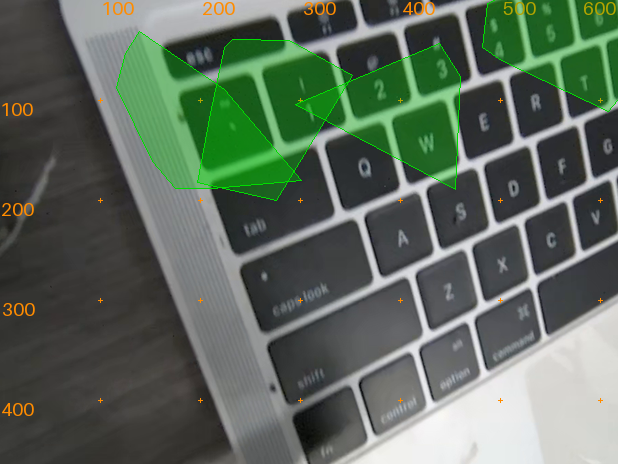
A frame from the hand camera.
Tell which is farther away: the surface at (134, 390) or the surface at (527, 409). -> surface at (527, 409)
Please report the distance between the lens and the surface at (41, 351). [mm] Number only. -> 95
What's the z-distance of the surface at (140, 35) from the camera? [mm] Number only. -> 97
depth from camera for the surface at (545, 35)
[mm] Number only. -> 132
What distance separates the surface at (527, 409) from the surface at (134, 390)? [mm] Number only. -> 113
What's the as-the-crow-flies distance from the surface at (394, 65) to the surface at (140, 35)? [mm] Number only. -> 59
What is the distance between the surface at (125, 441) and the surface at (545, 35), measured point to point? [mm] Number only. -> 147
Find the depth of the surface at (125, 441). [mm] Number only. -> 100
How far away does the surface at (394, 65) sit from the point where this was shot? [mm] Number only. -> 116
